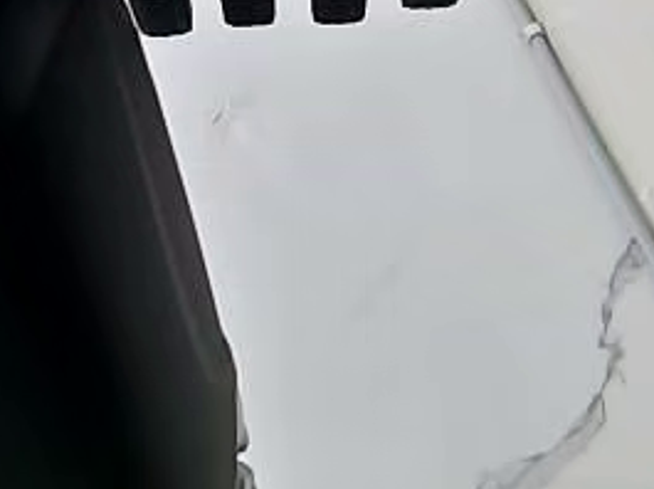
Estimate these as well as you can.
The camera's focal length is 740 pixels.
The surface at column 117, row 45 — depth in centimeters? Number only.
6.3
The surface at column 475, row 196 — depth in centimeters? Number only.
38.5
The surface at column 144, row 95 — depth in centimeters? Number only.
6.9
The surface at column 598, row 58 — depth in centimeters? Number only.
37.3
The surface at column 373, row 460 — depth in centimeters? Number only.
35.9
